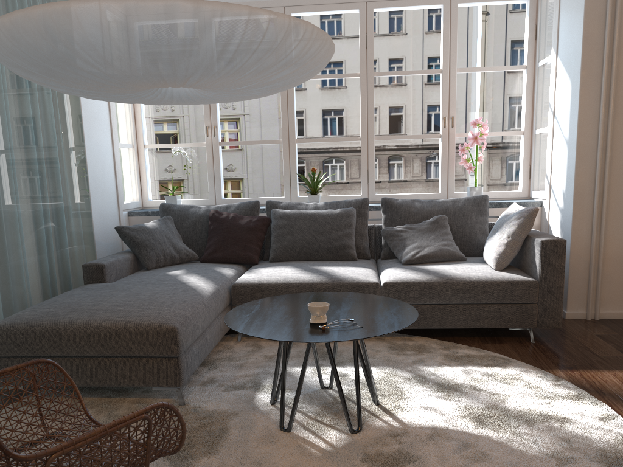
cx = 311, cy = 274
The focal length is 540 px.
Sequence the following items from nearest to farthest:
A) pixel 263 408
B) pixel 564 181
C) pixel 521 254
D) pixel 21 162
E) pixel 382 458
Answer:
pixel 382 458, pixel 263 408, pixel 21 162, pixel 521 254, pixel 564 181

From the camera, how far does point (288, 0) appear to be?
451 centimetres

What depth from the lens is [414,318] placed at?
7.31 feet

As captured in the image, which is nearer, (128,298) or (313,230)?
(128,298)

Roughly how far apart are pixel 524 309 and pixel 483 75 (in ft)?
174

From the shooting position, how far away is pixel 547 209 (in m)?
4.20

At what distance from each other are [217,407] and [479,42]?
87.4 ft

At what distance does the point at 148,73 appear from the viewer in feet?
6.59

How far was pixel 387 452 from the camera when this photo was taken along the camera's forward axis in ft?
6.81

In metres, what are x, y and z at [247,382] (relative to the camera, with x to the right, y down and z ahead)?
(-0.34, 0.57, 2.82)

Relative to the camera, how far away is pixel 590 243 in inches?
148

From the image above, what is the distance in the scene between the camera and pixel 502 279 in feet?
10.9

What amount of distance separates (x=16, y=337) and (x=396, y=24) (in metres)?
58.9

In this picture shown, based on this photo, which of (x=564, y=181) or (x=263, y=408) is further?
(x=564, y=181)

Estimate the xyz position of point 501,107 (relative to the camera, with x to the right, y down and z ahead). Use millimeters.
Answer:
(17750, -15564, 50229)

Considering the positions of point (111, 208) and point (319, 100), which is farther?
point (319, 100)

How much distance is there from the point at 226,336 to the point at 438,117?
5536cm

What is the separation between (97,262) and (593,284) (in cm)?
338

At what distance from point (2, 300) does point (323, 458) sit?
2089mm

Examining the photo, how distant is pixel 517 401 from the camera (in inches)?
97.9

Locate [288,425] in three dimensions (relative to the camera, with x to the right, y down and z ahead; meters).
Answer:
(-0.10, 0.64, 2.26)

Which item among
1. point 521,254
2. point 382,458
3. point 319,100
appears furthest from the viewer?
point 319,100

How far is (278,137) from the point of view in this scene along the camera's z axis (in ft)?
195
